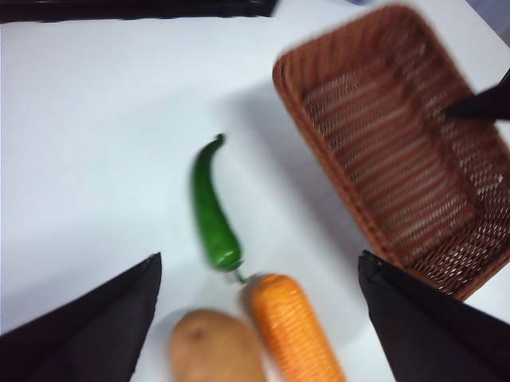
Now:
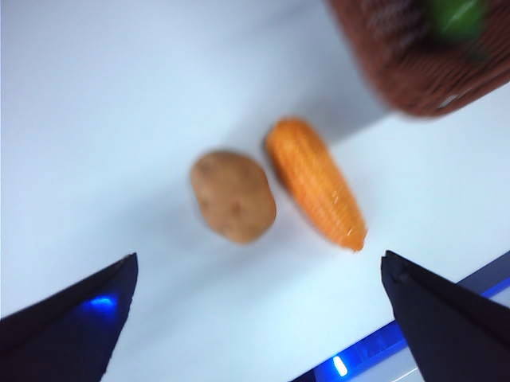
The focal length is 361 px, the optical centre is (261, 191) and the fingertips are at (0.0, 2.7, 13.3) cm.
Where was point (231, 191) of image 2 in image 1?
[231, 369]
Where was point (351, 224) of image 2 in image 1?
out of view
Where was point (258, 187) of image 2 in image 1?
[257, 365]
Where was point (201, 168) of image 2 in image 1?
[190, 334]
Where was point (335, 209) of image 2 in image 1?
[327, 381]
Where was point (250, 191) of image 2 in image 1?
[250, 371]
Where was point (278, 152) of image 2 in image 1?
[270, 315]
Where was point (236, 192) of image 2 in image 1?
[237, 371]
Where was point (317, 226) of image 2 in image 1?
out of view
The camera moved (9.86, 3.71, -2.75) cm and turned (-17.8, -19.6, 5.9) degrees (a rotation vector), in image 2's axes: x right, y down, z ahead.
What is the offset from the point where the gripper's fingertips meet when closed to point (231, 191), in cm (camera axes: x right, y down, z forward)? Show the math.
Match in image 1: (231, 369)
Lens distortion: small
Corrected for the turn = (231, 369) rotated by (17.8, 19.6, -5.9) degrees = (366, 244)
Parallax in x = 366 - 231 = 135 px
Pixels from centre = 366 - 261 = 105 px
Depth = (focal length * move right - pixels from centre * move ahead) / parallax = (361 * 9.86 - 105 * (-2.75)) / 135 = (3559.46 - (-288.75)) / 135 = 3848.21 / 135 = 28.5 cm
Right of the camera = (x - centre x) * depth / focal length = (231 - 261) * 28.5 / 361 = -2.4 cm
Down from the camera = (y - centre y) * depth / focal length = (191 - 191) * 28.5 / 361 = 0.0 cm
From the fingertips = (right, down, depth) - fingertips = (-2.4, 0.0, 28.5) - (0.0, 2.7, 13.3) = (-2.4, -2.7, 15.2) cm
Between the fingers? no
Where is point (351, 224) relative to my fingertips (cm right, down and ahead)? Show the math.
Match in image 1: out of view, so can't triangulate
Depth ≈ 30.2 cm
Right of the camera = (x - centre x) * depth / focal length = (351 - 261) * 30.2 / 361 = 7.5 cm
Down from the camera = (y - centre y) * depth / focal length = (224 - 191) * 30.2 / 361 = 2.8 cm
From the fingertips = (right, down, depth) - fingertips = (7.5, 2.8, 30.2) - (0.0, 2.7, 13.3) = (7.5, 0.1, 16.9) cm
Between the fingers? no
